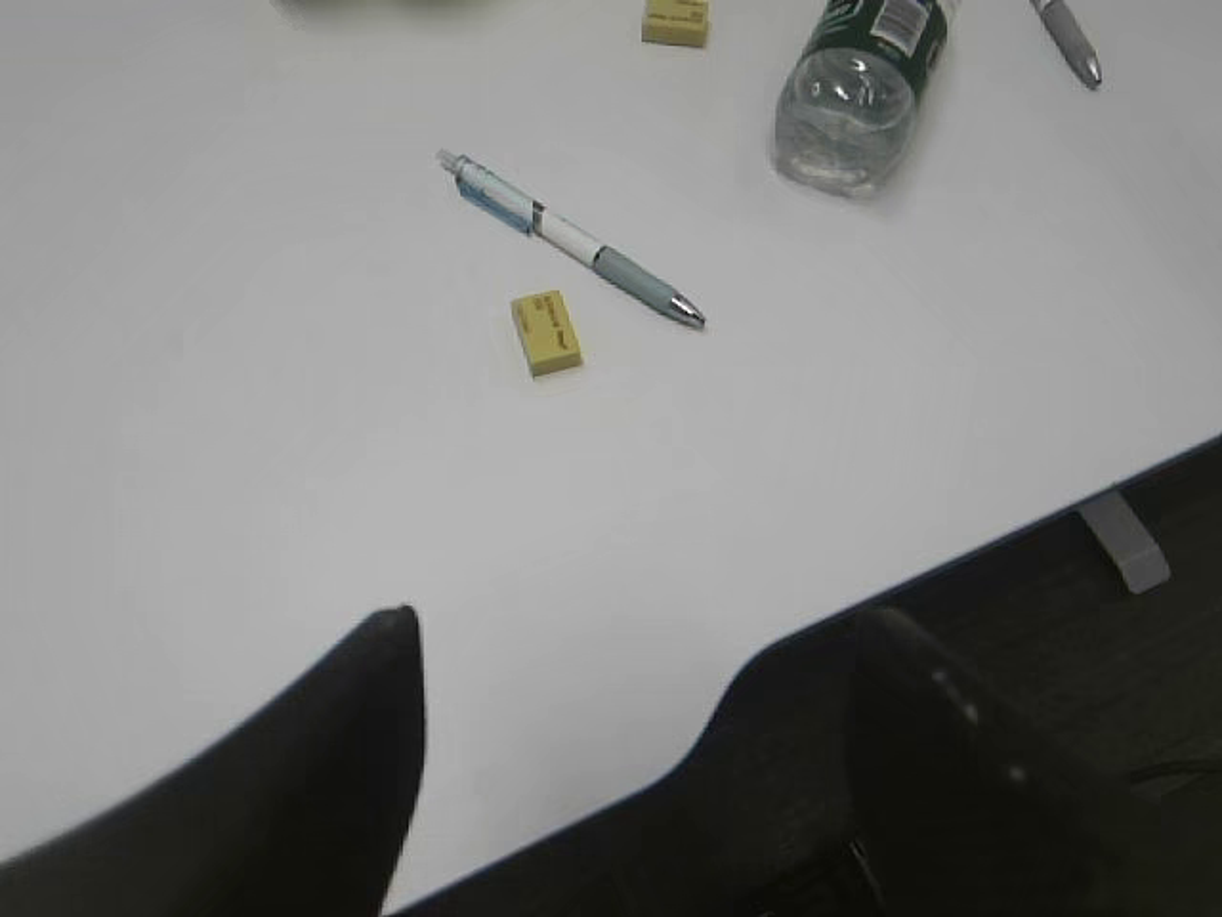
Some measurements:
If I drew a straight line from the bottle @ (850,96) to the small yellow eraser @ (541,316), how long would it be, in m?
around 0.159m
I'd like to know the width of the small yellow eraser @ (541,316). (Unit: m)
around 0.020m
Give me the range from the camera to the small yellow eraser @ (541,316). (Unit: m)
around 0.383m
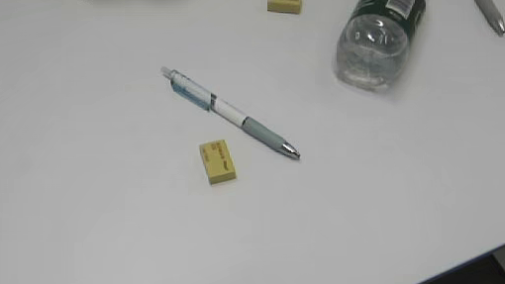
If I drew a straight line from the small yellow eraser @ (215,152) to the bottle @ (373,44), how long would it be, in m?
around 0.156m
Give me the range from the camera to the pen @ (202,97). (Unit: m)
around 0.414m
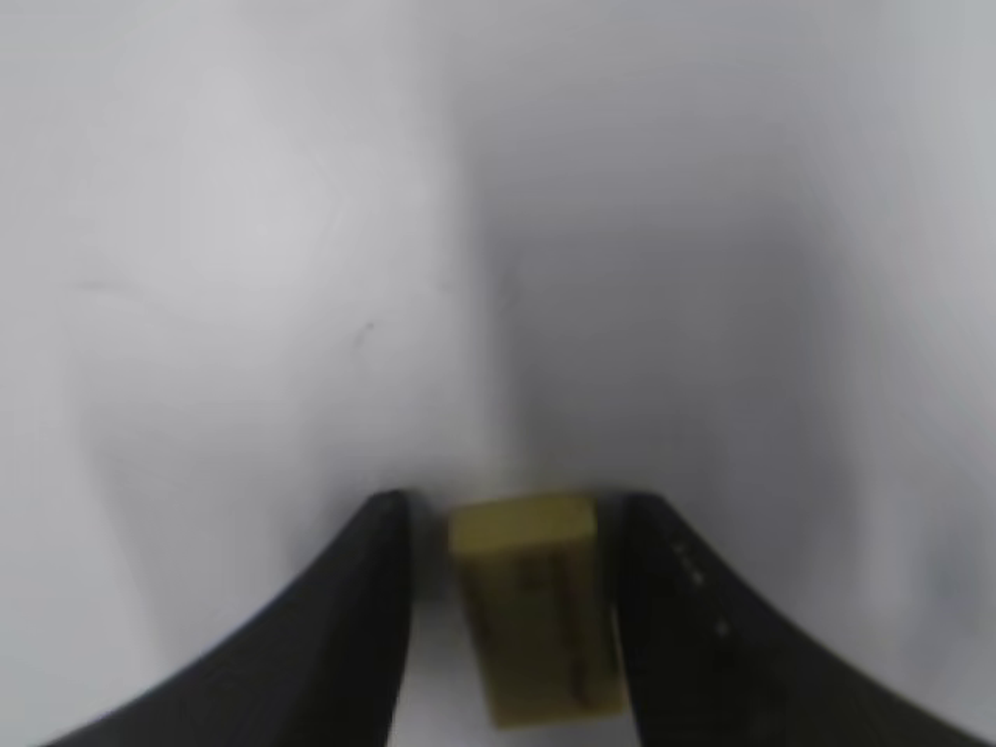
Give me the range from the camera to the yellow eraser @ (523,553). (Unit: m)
around 0.106m
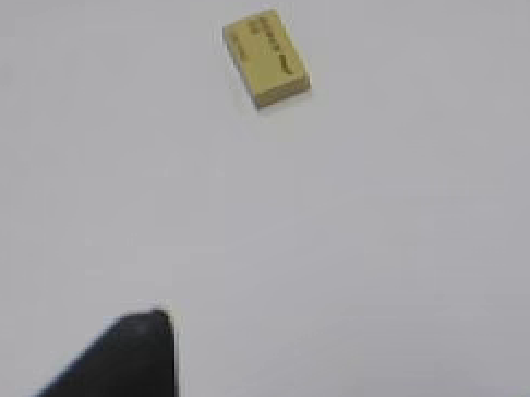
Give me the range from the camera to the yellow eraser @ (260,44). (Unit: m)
around 0.386m
